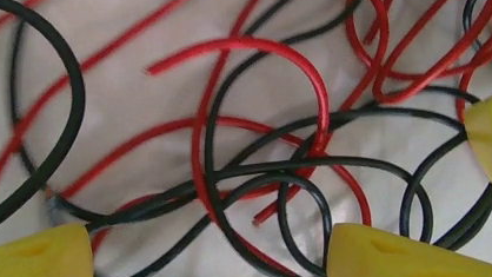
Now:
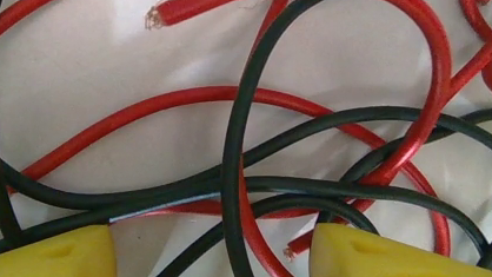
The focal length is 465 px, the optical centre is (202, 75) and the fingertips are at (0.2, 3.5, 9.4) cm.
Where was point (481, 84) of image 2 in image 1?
[371, 94]
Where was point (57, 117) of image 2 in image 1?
[85, 149]
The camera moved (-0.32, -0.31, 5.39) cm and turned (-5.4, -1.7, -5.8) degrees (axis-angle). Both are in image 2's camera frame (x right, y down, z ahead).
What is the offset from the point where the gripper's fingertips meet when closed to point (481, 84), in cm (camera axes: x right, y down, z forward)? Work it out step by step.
In image 1: (371, 94)
Lens distortion: small
With the camera's turn undone = (371, 94) rotated by (5.4, 1.7, 5.8) degrees = (386, 68)
Shift in x = 386 - 481 = -95 px
Pixels from centre = 386 - 202 = 184 px
Depth = (focal length · move right - pixels from centre · move ahead) / shift = (465 · (-0.32) - 184 · 5.39) / (-95) = (-148.8 - 991.76) / (-95) = -1140.56 / (-95) = 12.0 cm
Right of the camera = (x - centre x) · depth / focal length = (481 - 202) · 12.0 / 465 = 7.2 cm
Down from the camera = (y - centre y) · depth / focal length = (84 - 75) · 12.0 / 465 = 0.2 cm
Offset = (right, down, depth) - fingertips = (7.2, 0.2, 12.0) - (0.2, 3.5, 9.4) = (7.0, -3.3, 2.6) cm
If I closed now, would that point be between the fingertips? no
